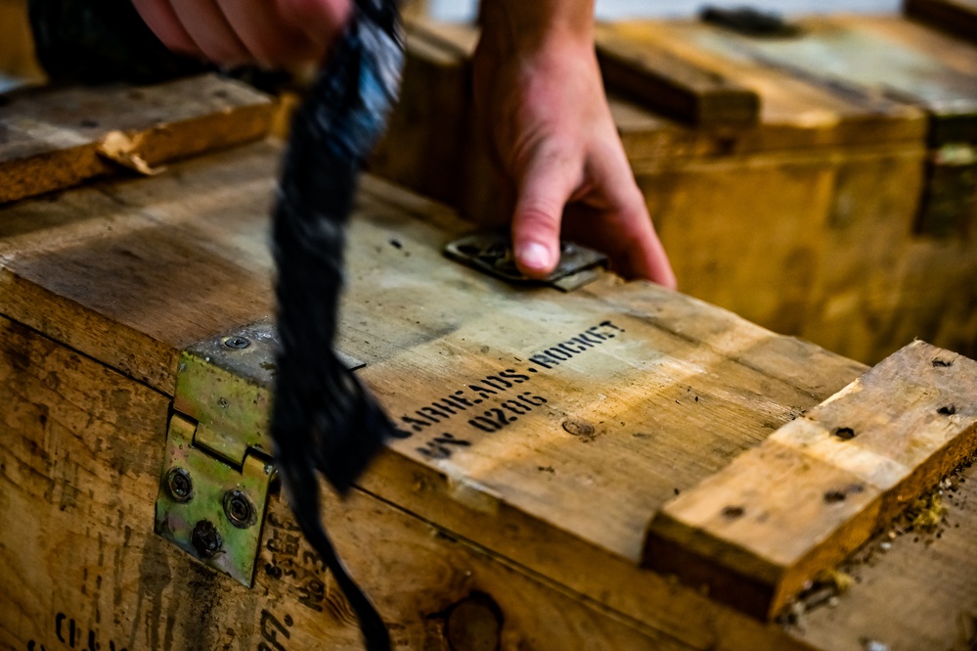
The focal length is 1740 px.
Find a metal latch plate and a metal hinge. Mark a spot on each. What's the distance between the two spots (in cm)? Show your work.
Metal latch plate: pixel (211, 502), depth ≈ 69.8 cm
Metal hinge: pixel (222, 449), depth ≈ 68.8 cm
Gap in the image plane ≈ 2.3 cm
Depth gap = 69.8 - 68.8 = 1.0 cm
Total distance = √(gap in the image plane² + depth gap²) = √(2.3² + 1.0²) = 2.5 cm
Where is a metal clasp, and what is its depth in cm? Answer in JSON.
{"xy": [506, 267], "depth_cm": 81.3}
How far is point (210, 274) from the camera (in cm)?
76.7
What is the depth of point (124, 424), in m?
0.72
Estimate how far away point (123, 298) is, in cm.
72.6
